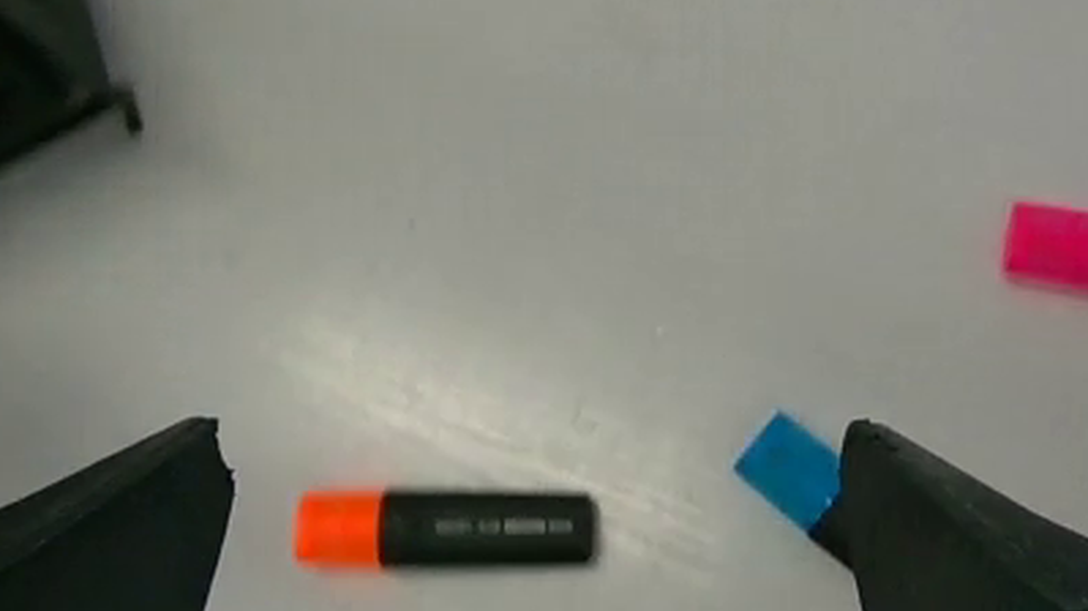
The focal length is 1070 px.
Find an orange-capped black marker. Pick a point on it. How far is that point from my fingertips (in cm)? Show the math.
Where the fingertips would meet: at (530, 446), depth ≈ 14.9 cm
Orange-capped black marker: at (399, 527), depth ≈ 36.4 cm
Forward = object depth - fingertip depth = 36.4 - 14.9 = 21.5 cm
Right of the fingertips ≈ -5.3 cm
Down from the fingertips ≈ 5.5 cm
Distance = sqrt(forward^2 + right^2 + down^2) = sqrt(21.5^2 + (-5.3)^2 + 5.5^2) = 22.8 cm
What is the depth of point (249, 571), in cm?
39.1
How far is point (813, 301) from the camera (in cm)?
37.7
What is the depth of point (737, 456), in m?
0.366
